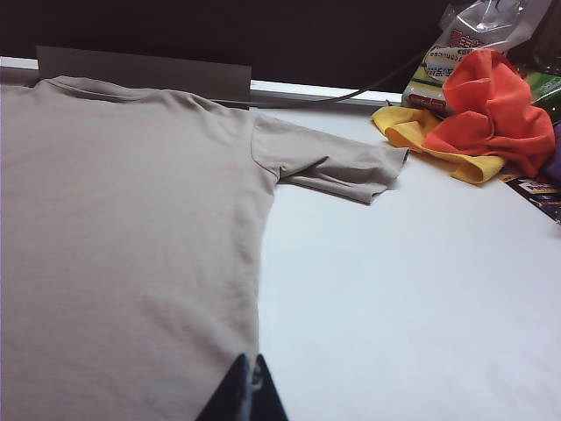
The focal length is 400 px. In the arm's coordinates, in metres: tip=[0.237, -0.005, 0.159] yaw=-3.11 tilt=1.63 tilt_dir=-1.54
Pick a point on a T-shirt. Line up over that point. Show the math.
T-shirt: at (137, 190)
Spot straight below the gripper: below the image
Error right in the image ≈ -0.150 m
Error up in the image ≈ 0.315 m
Image right, in the arm's axes = (cos(yaw), sin(yaw)) = (cos(-3.11), sin(-3.11)) = (-1.000, -0.032)
Image up, in the arm's axes = (-sin(yaw), cos(yaw)) = (0.032, -1.000)
Move = error right × image right + error up × image up = -0.150 × (-1.000, -0.032) + 0.315 × (0.032, -1.000) = (0.160, -0.310) m
New position = tip + move = (0.237, -0.005) + (0.160, -0.310) = (0.397, -0.315) m
Distance to move = √(0.160² + (-0.310)²) = 0.349 m
Lined up before moving (within 0.02 m)? 0.349 ≥ 0.02, so no
